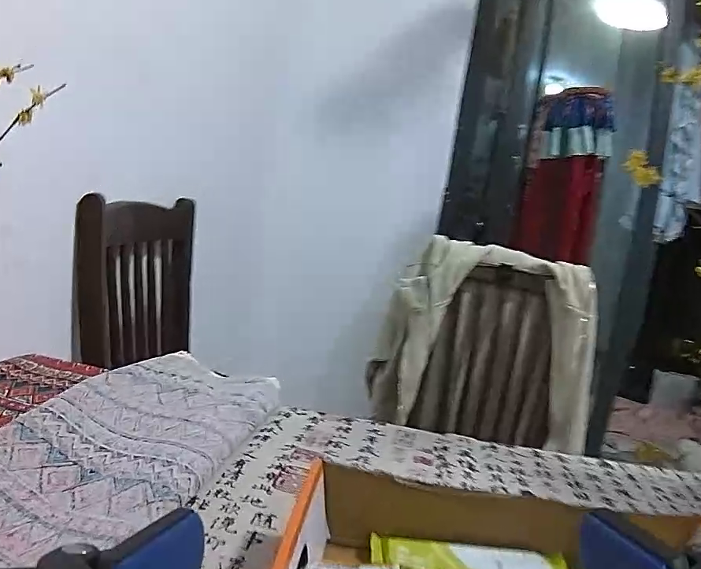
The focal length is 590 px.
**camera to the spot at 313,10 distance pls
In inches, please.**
74.8 inches

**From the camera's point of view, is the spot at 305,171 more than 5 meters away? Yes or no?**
No

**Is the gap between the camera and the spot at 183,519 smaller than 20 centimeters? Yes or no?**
Yes

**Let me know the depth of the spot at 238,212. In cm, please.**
162.7 centimeters

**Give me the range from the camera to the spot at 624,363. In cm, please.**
209.8 centimeters

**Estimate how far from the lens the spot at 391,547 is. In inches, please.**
15.7 inches

